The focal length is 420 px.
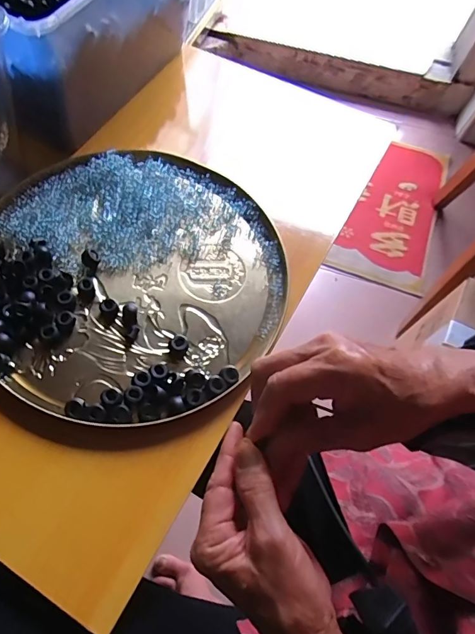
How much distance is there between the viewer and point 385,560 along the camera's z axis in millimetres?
362

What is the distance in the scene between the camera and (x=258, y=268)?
1.377 ft

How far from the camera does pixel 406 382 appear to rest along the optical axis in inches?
10.46

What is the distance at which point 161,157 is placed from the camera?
18.02 inches

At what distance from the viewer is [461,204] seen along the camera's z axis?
1.20m

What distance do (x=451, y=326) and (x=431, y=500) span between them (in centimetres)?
34.9

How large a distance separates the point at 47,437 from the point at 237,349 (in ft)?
0.58

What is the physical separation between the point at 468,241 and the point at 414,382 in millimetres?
1112

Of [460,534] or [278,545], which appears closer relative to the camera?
[278,545]

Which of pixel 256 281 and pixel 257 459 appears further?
pixel 256 281

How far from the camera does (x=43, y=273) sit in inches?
14.57

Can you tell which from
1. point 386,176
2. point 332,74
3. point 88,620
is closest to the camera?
point 88,620

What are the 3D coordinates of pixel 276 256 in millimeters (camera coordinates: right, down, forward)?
(33, -56, 426)

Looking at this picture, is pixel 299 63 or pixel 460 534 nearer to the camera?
pixel 460 534

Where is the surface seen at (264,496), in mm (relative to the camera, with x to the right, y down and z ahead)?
(15, 112, 259)

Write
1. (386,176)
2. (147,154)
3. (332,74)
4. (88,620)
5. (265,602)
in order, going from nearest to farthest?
(265,602)
(88,620)
(147,154)
(386,176)
(332,74)

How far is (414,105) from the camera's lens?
142.1 centimetres

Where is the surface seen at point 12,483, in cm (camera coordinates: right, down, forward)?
(-17.0, 12.6, 28.8)

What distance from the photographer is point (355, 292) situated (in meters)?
1.11

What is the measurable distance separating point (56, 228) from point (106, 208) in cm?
5.3

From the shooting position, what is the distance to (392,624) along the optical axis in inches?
10.32

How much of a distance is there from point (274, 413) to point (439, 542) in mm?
192

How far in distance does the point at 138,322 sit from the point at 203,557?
0.652ft
